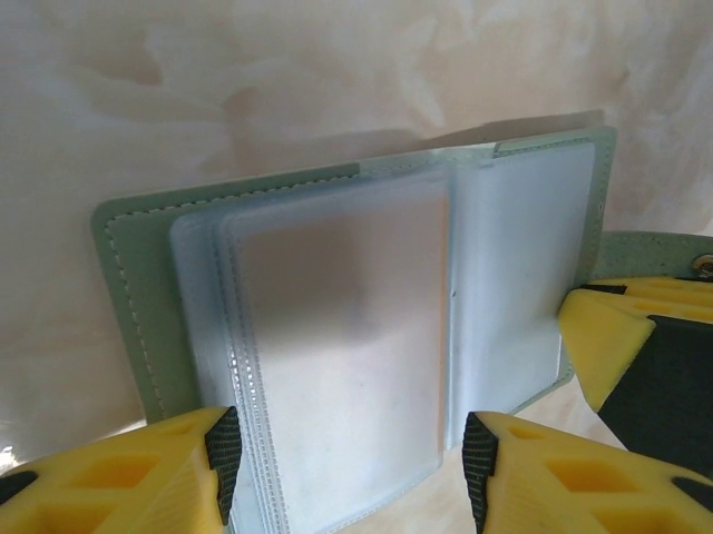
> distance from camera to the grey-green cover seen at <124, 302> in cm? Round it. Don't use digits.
Nine centimetres
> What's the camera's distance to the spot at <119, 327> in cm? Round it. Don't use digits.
Nine centimetres
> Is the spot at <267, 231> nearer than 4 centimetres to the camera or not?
No
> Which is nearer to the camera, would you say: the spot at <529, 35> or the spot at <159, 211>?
The spot at <159, 211>
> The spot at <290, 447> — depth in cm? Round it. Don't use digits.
Eleven centimetres
